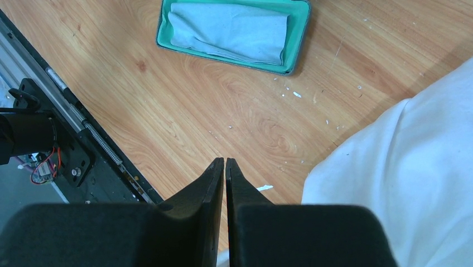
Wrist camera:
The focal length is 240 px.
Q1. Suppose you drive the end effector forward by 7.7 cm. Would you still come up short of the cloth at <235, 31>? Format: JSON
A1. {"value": true}

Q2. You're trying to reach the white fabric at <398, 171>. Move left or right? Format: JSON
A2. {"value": "right"}

